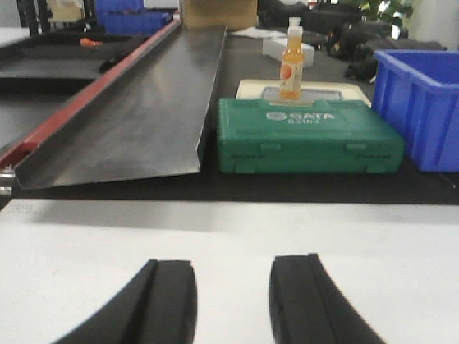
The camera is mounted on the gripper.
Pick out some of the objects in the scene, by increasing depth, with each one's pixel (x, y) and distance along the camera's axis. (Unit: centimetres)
green tool case: [254, 135], 72.9 cm
orange juice bottle: [293, 57], 112.5 cm
white box: [247, 89], 125.0 cm

